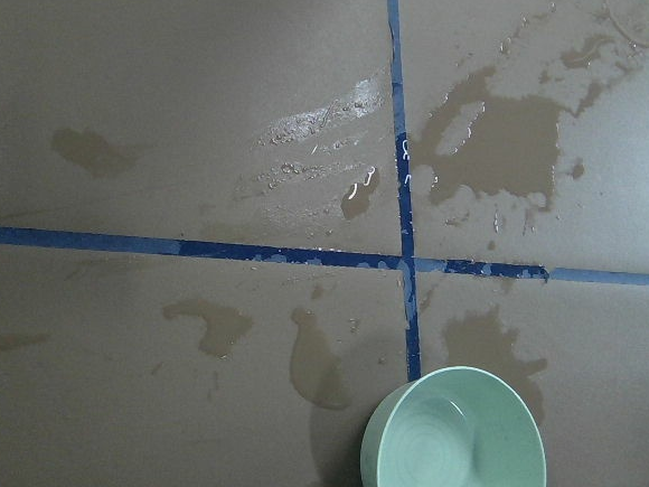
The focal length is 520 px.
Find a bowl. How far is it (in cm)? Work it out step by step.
Position in the image: (453, 438)
Opposite edges: (364, 435), (539, 435)
Span in the image = 539 - 364 = 175 px
Real span ≈ 11.4 cm
Depth = focal length · real span / span in the image = 520 · 11.4 / 175 = 33.9 cm
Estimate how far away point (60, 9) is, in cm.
32.4
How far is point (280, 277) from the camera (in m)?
0.337
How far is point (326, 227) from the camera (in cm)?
35.6
